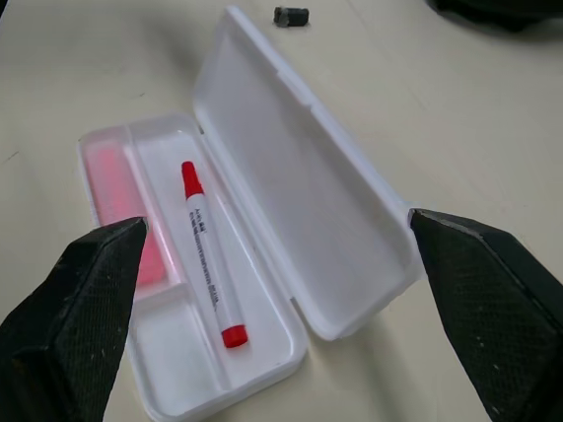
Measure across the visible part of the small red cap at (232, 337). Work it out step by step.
Actual size ≈ 1.3 cm
Edges: (223, 340), (246, 333)
Size in the image = √((246 - 223)² + (340 - 333)²) = 24 px
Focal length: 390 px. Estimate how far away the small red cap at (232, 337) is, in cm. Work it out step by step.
Depth = focal length · actual size / size in the image = 390 · 1.3 / 24 = 21.1 cm
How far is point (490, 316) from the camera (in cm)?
7.0
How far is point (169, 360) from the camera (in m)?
0.196
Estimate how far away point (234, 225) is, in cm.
25.2
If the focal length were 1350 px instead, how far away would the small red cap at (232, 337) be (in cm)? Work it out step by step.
Depth = focal length · actual size / size in the image = 1350 · 1.3 / 24 = 73.1 cm
